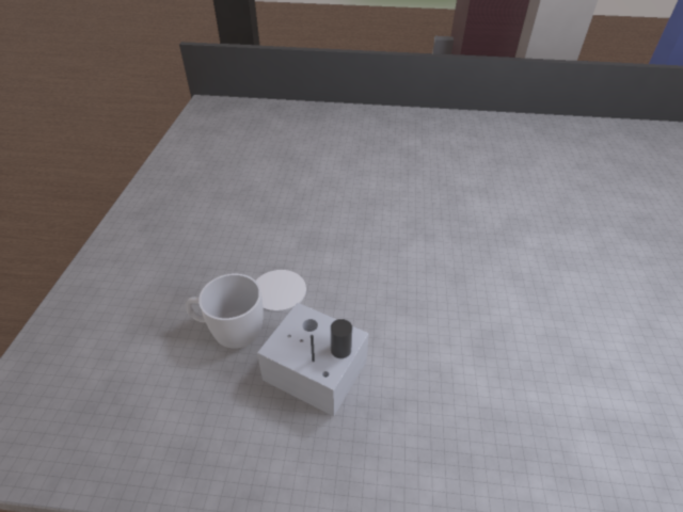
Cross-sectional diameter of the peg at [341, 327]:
0.030 m
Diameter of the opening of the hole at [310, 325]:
0.024 m
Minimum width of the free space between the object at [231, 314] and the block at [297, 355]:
0.045 m
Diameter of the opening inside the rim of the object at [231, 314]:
0.088 m
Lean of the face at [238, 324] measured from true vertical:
1°
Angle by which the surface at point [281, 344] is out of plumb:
90°
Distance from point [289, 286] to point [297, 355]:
0.207 m
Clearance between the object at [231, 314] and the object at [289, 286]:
0.016 m
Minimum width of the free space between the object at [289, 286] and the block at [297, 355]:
0.050 m
